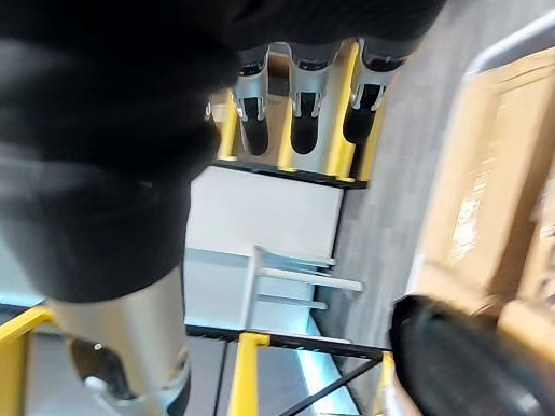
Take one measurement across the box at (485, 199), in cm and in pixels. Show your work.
Real span: about 25.1 cm
Opposite edges: (464, 279), (524, 57)
Apparent span = sqrt((524 - 464)^2 + (279 - 57)^2) = 230 px
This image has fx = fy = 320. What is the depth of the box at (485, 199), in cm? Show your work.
Distance from the camera = focal length * real span / apparent span = 320 * 25.1 / 230 = 34.9 cm
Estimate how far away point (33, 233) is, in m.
0.06
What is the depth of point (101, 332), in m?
0.08
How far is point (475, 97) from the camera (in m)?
0.42
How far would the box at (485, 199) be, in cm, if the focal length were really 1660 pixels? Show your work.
Distance from the camera = focal length * real span / apparent span = 1660 * 25.1 / 230 = 181.2 cm
